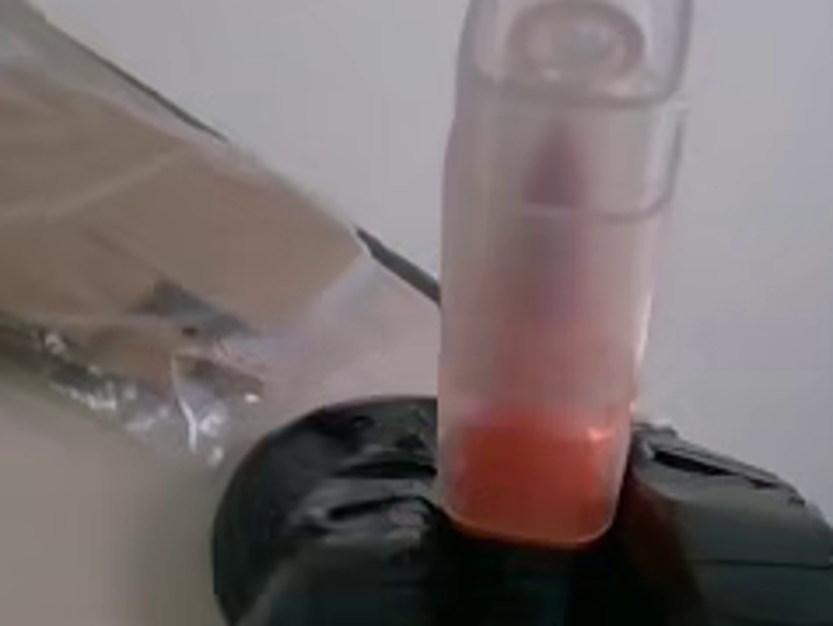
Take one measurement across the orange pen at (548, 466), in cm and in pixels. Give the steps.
True size ≈ 1.1 cm
Endpoints: (438, 453), (618, 475)
Size in the image = √((618 - 438)² + (475 - 453)²) = 181 px
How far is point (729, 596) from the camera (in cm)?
7.1
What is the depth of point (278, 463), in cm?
45.7
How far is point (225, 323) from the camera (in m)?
0.51
